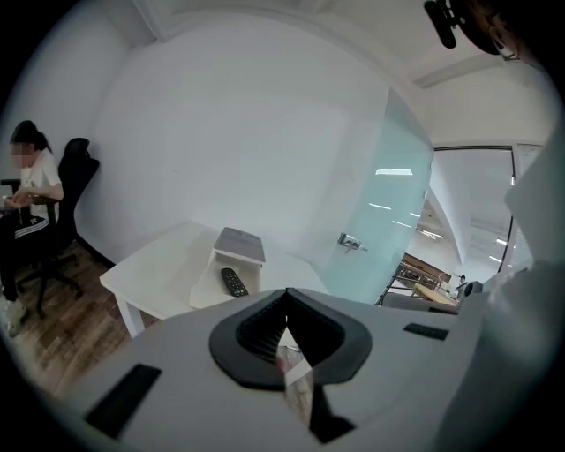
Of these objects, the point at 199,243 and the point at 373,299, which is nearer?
the point at 199,243

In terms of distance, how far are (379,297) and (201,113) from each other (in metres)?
2.145

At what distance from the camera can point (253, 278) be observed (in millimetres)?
426

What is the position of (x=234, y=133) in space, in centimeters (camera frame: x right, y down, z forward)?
(-27.6, -51.5, 63.9)

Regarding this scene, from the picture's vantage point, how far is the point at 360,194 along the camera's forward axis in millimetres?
858

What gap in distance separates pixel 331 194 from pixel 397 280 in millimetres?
2206

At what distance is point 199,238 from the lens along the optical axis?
59.3cm

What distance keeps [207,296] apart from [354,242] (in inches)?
33.70

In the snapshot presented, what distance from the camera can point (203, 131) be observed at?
1.971 feet

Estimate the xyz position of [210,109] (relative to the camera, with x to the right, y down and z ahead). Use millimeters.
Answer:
(-423, -674, 568)

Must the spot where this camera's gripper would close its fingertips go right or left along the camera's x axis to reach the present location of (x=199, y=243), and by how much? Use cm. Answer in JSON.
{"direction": "left", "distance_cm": 40.0}

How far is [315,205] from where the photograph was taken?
83.4 cm

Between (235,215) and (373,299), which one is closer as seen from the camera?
(235,215)

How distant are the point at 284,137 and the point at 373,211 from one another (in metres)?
0.822

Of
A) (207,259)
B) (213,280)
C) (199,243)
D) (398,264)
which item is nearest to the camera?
(213,280)

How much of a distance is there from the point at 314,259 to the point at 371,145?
941 millimetres

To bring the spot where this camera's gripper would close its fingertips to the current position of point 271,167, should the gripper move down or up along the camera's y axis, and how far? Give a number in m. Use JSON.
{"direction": "up", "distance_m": 0.386}

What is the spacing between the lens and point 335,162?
785 mm

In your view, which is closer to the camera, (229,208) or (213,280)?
(213,280)

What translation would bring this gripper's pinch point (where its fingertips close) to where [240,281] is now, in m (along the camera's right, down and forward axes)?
(-0.142, 0.122, 0.277)

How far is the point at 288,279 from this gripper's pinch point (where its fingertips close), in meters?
0.519

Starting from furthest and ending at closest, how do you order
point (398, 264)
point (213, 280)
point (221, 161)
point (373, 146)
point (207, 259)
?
point (398, 264)
point (373, 146)
point (221, 161)
point (207, 259)
point (213, 280)

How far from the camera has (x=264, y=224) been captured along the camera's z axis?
0.808 m

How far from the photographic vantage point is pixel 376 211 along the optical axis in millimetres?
906

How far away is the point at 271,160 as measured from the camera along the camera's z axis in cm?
71.7

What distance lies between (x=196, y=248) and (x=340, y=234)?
2.904ft

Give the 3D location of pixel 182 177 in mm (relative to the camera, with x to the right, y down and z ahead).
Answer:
(-590, -281, 643)
